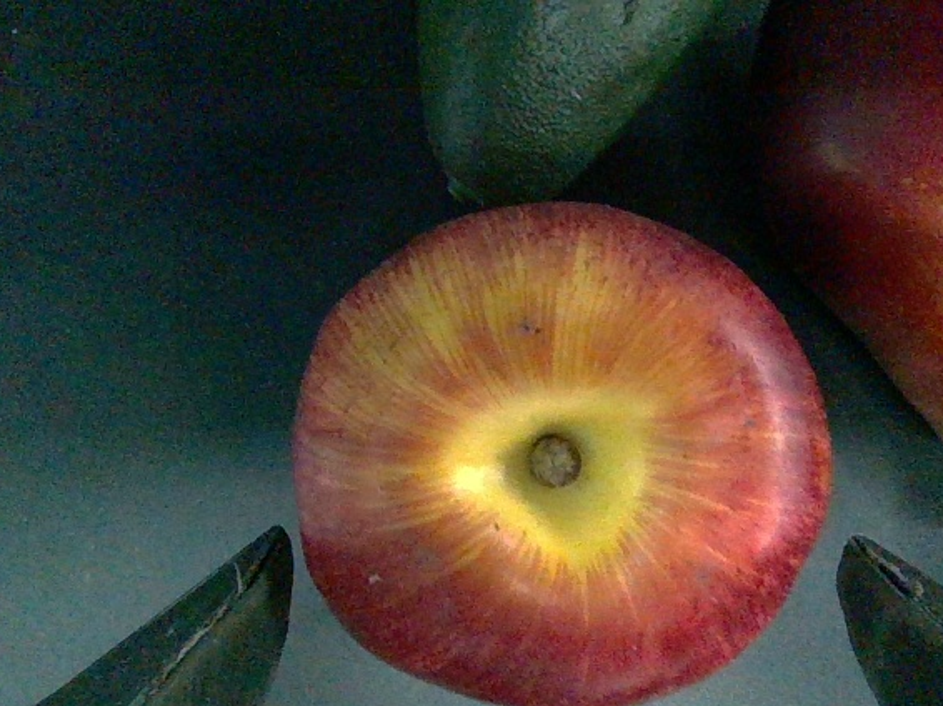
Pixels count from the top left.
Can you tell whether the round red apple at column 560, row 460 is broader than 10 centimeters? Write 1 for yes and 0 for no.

0

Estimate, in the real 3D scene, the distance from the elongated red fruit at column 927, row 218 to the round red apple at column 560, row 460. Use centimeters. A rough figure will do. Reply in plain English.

Straight-line distance, the elongated red fruit at column 927, row 218 to the round red apple at column 560, row 460: 7 centimeters.

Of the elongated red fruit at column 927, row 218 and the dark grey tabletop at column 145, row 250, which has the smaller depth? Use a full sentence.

From the camera's viewpoint, the closer of the elongated red fruit at column 927, row 218 and the dark grey tabletop at column 145, row 250 is the elongated red fruit.

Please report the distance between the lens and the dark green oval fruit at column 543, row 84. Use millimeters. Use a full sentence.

The camera sees the dark green oval fruit at column 543, row 84 at a depth of 104 millimeters.

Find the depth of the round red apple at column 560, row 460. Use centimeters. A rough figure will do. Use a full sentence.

From the lens, the round red apple at column 560, row 460 is about 8 centimeters away.

